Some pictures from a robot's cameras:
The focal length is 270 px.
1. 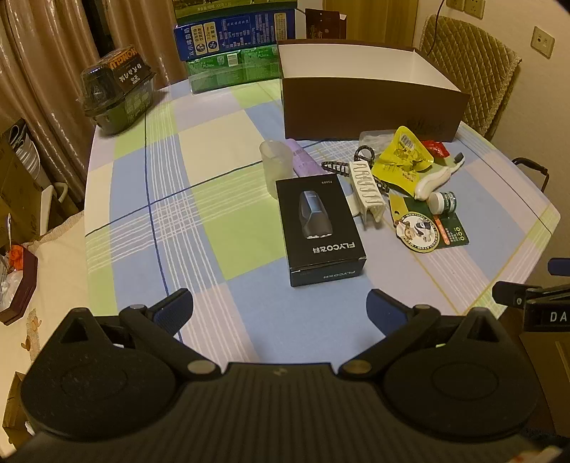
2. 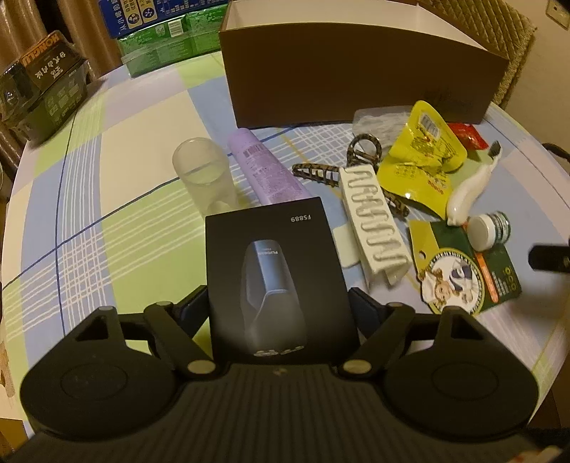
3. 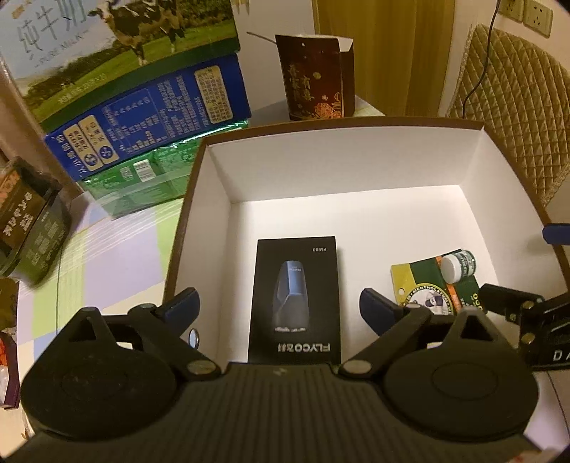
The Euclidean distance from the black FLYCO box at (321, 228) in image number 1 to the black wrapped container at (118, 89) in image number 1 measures 51.2 cm.
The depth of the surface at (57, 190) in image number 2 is 26.7 cm.
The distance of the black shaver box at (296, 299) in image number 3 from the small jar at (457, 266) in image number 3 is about 17.7 cm.
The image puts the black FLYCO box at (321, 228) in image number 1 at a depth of 28.2 cm.
